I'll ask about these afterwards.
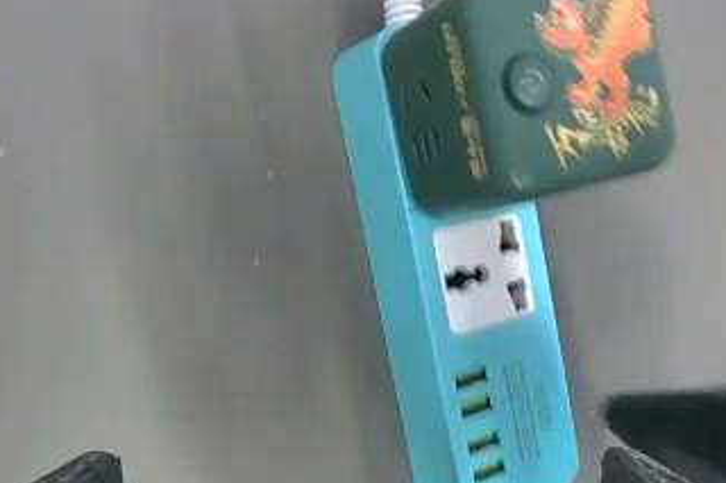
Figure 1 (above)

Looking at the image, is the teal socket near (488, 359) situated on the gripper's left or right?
right
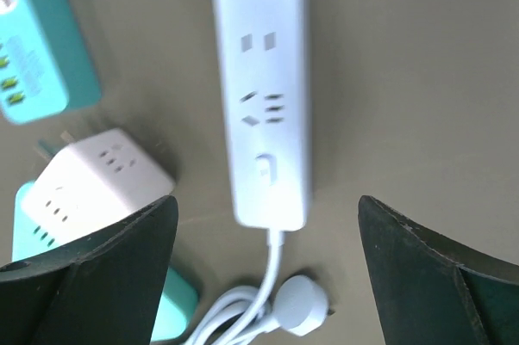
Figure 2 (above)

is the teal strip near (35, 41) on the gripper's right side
no
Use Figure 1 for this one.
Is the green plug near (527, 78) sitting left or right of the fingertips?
right
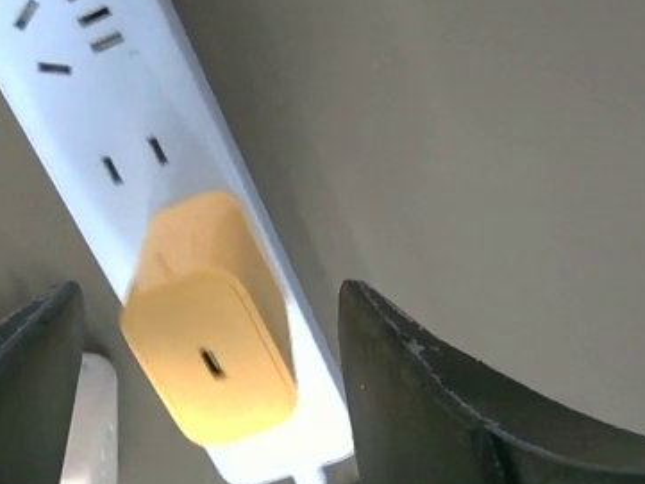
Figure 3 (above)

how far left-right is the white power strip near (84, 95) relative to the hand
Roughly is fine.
left: 3 cm
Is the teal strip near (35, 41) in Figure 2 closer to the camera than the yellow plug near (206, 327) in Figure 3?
no
